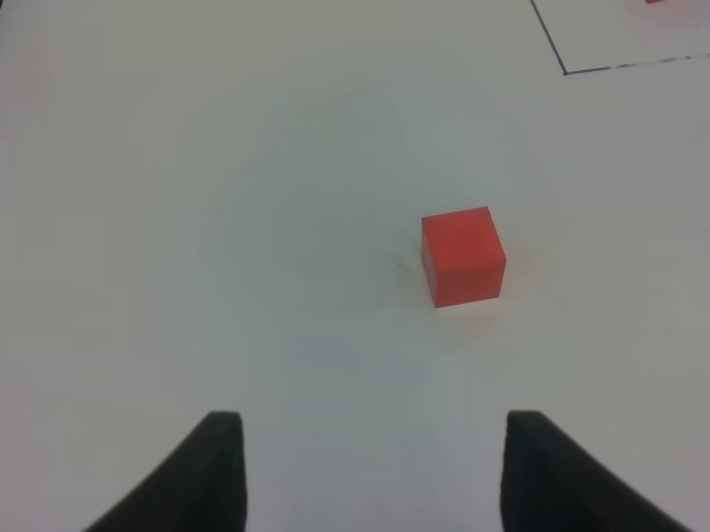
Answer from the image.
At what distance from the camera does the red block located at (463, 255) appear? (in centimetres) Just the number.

36

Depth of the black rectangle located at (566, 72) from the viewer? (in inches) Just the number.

20

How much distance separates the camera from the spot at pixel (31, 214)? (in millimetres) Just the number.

446

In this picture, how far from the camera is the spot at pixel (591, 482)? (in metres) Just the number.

0.09

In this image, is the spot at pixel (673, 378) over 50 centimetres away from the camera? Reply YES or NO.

NO

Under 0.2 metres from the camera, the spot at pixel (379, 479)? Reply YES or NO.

NO

